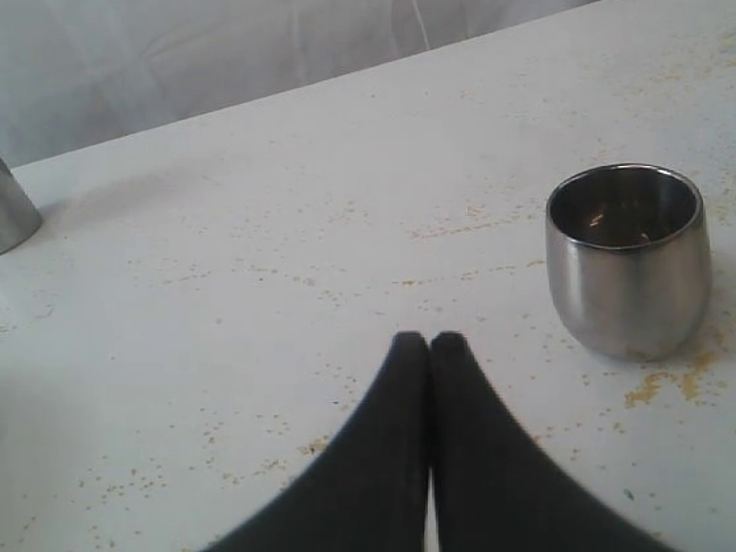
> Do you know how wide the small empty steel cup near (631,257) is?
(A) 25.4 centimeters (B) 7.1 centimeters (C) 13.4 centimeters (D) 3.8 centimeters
(B)
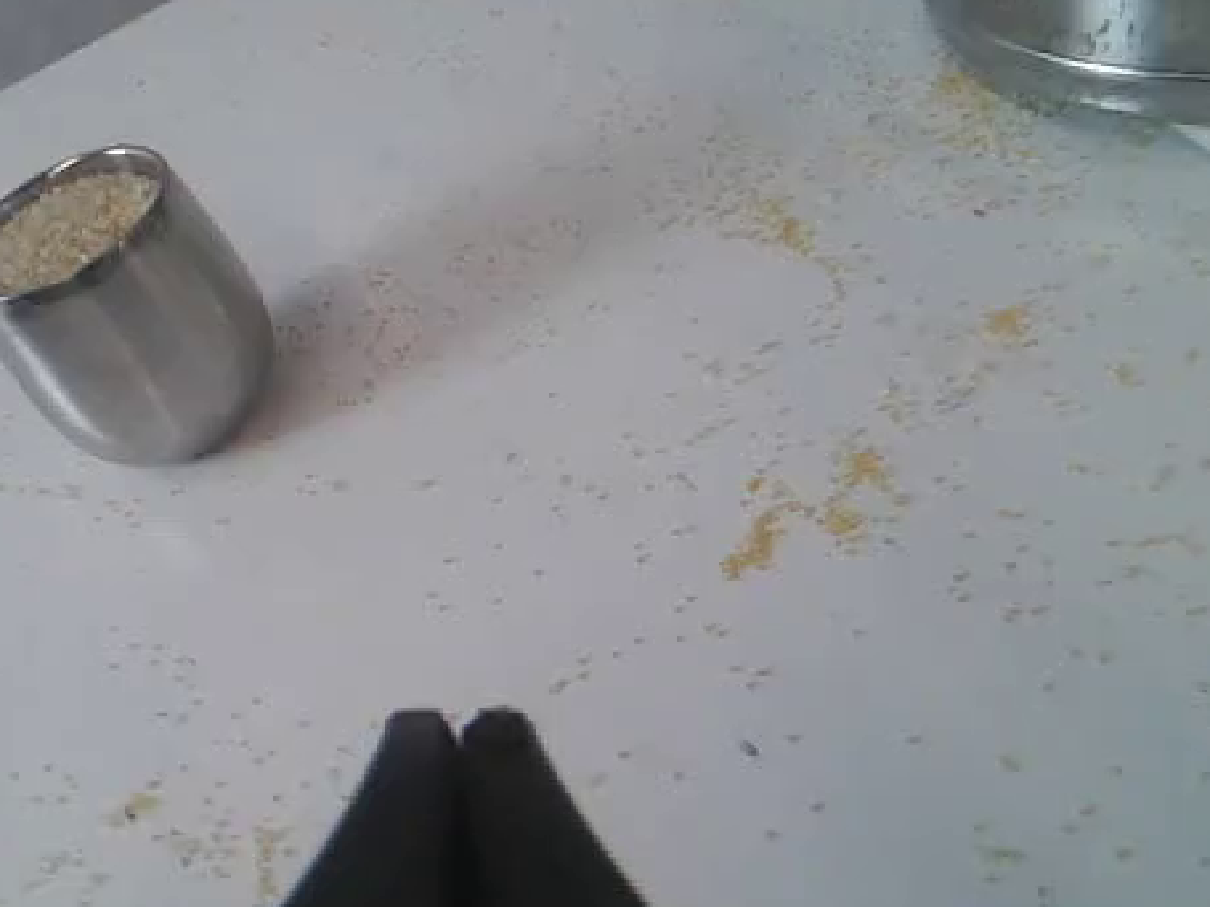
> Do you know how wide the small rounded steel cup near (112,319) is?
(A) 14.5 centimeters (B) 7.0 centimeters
(B)
